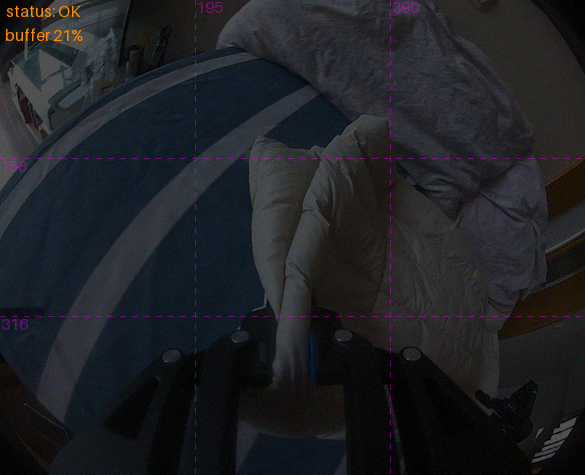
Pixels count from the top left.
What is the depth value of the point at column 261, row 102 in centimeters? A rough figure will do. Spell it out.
Twenty-seven centimetres
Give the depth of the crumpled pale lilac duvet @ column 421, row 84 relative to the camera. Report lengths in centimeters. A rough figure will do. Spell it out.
Twenty-eight centimetres
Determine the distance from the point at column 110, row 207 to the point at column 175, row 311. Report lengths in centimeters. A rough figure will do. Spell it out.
Ten centimetres
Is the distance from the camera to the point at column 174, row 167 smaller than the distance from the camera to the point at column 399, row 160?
Yes
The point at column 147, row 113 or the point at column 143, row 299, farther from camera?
The point at column 147, row 113
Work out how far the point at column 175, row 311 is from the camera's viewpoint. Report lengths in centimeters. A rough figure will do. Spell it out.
Fifteen centimetres
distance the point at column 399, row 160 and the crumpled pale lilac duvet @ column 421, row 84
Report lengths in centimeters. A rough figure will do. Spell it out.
Sixteen centimetres
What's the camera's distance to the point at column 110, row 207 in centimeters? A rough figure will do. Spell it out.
Fourteen centimetres
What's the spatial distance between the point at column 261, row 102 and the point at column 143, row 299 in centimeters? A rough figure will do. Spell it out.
Twenty-eight centimetres
